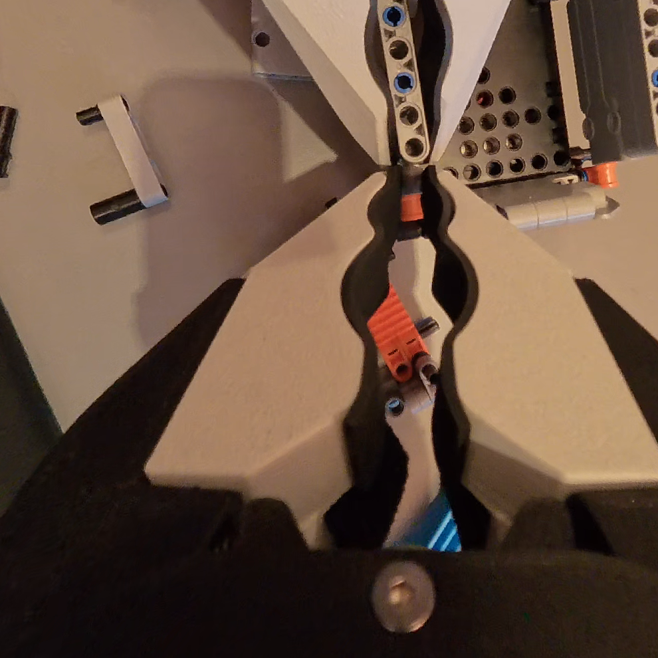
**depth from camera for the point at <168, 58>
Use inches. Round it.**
7 in.

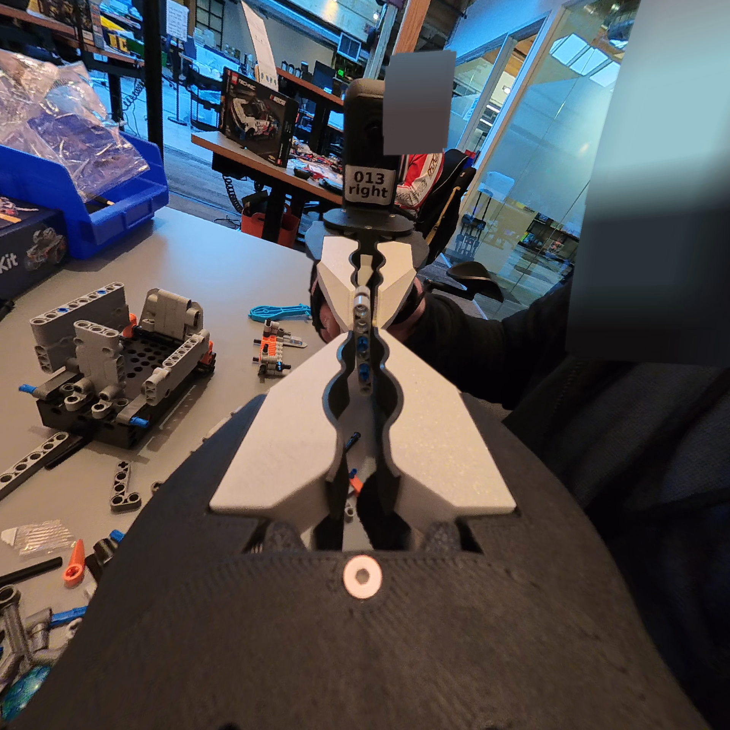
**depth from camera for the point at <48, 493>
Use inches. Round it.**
7 in.

